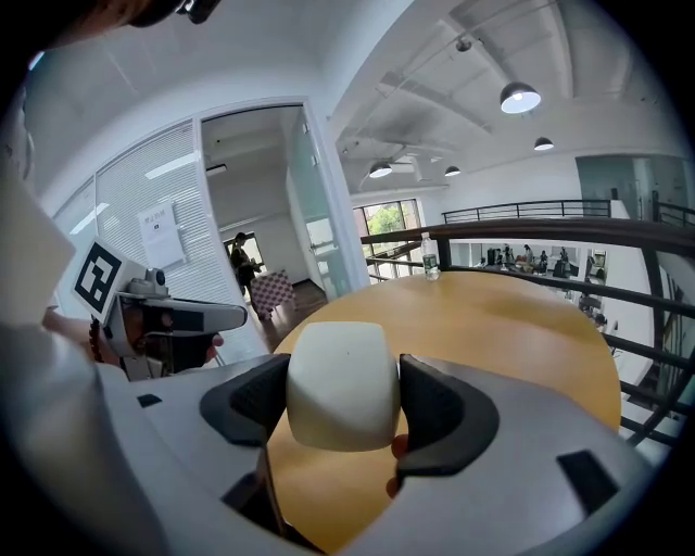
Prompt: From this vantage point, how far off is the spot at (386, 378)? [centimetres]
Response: 6.7 centimetres

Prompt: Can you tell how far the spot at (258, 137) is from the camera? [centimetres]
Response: 221.1 centimetres

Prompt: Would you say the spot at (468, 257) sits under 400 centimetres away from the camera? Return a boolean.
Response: false

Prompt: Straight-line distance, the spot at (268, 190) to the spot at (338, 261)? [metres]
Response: 3.330 metres

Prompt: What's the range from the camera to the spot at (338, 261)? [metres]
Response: 1.486 metres

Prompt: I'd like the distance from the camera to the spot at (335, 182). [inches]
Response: 48.4 inches

